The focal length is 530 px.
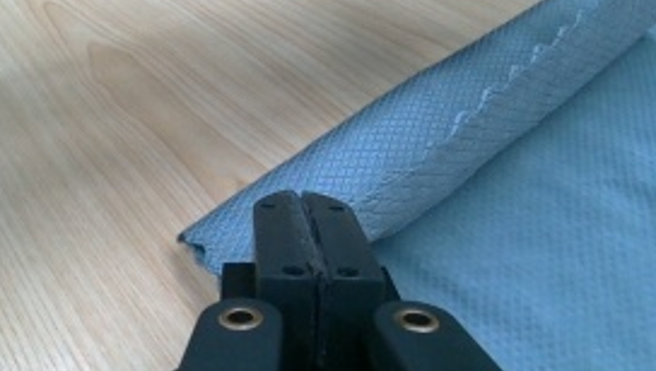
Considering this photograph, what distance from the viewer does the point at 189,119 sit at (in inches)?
8.59

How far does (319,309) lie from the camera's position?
0.254 ft

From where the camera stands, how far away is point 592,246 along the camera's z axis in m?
0.18

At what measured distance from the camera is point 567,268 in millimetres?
171

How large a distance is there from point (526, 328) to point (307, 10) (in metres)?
0.20

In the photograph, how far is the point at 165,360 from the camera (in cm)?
14.3

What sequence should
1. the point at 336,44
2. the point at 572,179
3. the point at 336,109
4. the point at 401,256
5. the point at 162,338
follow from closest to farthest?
1. the point at 162,338
2. the point at 401,256
3. the point at 572,179
4. the point at 336,109
5. the point at 336,44

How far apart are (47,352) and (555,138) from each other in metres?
0.20

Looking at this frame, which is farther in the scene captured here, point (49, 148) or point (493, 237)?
point (49, 148)

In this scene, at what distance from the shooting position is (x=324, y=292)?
0.08 metres

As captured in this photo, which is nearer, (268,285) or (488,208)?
(268,285)

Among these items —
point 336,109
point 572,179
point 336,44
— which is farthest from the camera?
point 336,44

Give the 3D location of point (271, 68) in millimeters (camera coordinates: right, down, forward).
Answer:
(-27, -54, 244)

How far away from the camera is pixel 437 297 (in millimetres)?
162

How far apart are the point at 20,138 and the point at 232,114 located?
0.295ft

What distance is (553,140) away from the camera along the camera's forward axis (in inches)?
8.40

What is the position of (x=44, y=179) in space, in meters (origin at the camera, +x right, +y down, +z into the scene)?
(-0.110, -0.003, 0.190)

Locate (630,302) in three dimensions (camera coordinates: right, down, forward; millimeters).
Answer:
(87, 34, 163)

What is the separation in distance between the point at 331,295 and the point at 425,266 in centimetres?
9.9

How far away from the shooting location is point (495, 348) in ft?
0.50

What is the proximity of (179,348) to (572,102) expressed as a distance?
182 millimetres
